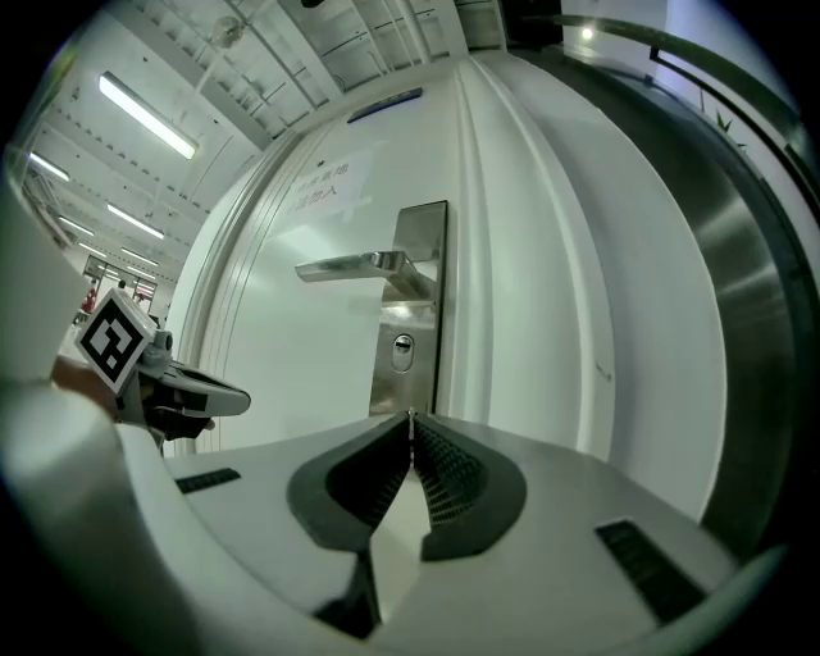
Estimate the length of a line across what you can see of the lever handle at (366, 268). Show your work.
True size ≈ 12.3 cm
Endpoints: (318, 261), (429, 279)
Apparent size = √((429 − 318)² + (279 − 261)²) = 112 px
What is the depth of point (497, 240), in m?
0.16
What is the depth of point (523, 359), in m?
0.13
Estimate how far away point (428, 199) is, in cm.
25.8
